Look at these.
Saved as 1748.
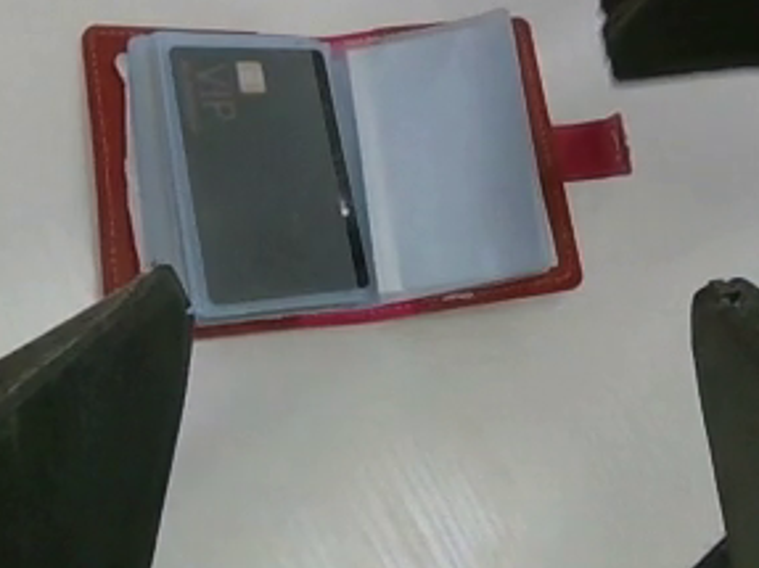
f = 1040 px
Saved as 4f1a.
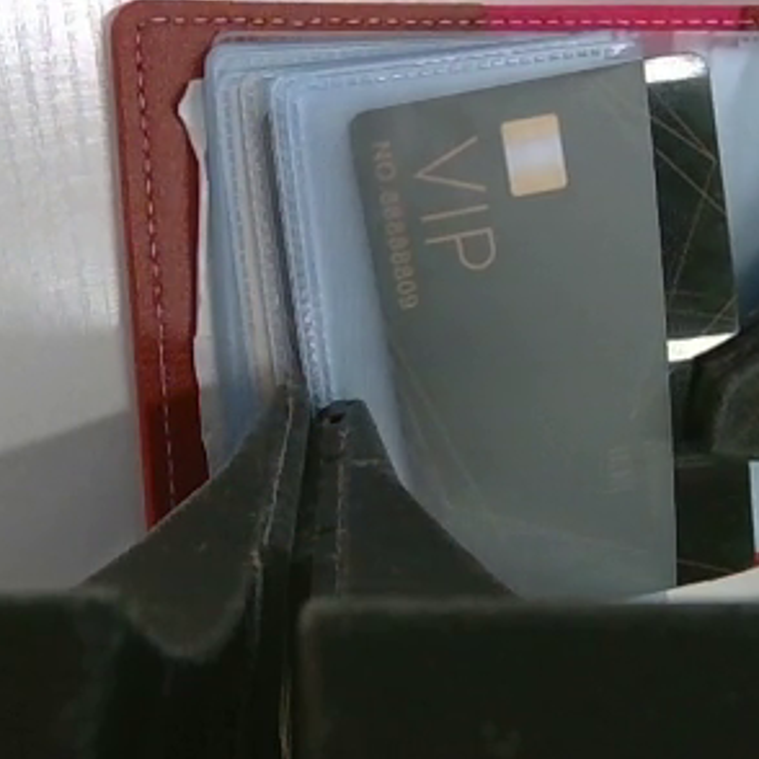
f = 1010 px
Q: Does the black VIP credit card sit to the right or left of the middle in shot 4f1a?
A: right
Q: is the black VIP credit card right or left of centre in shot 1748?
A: left
